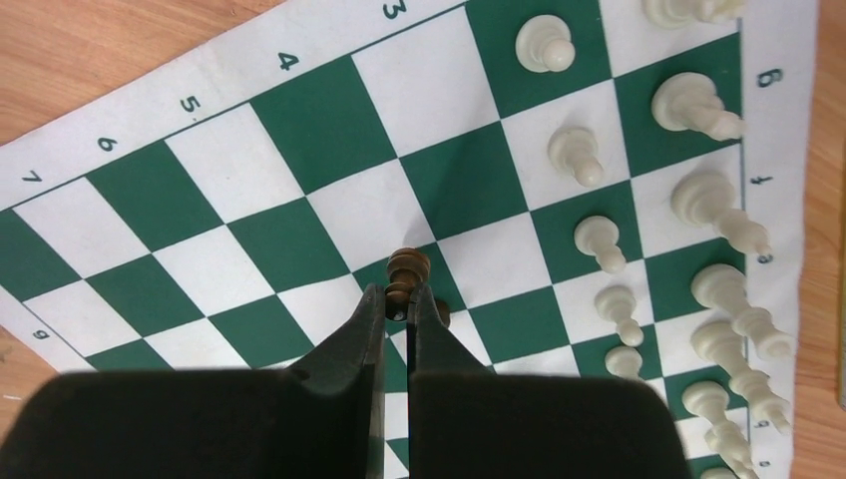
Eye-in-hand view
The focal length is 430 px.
Let me know the depth of the board. A rough figure will do.
6 inches.
longest dimension the pawn at pixel x=598, y=232
A rough figure will do.
1 inch.
Any idea how far the board at pixel x=330, y=142 is from the pawn at pixel x=598, y=232?
A. 4 inches
B. 2 inches
C. 16 inches
D. 8 inches
A
